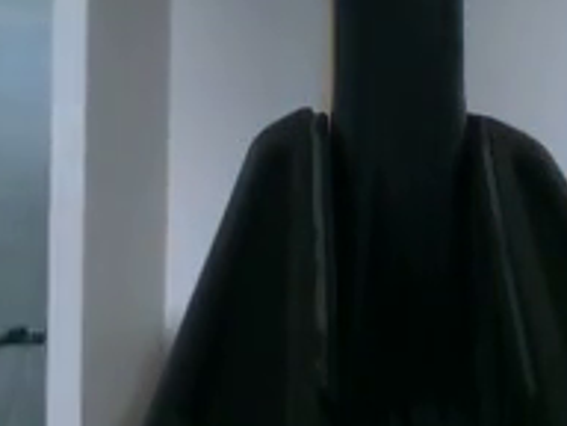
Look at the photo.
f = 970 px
far object the spot at pixel [69, 229] vs the spot at pixel [155, 214] ... The spot at pixel [155, 214].
the spot at pixel [155, 214] distance from the spot at pixel [279, 78] ... 11 cm.
camera range to the spot at pixel [13, 13] ... 85 cm.
d(the spot at pixel [485, 31], the spot at pixel [222, 75]) ... 16 cm.
depth of the spot at pixel [485, 31] ... 56 cm.
camera depth of the spot at pixel [222, 75] ... 60 cm.
the spot at pixel [163, 184] camera distance ... 60 cm.
the spot at pixel [69, 229] to the spot at pixel [13, 13] straight line ... 43 cm.
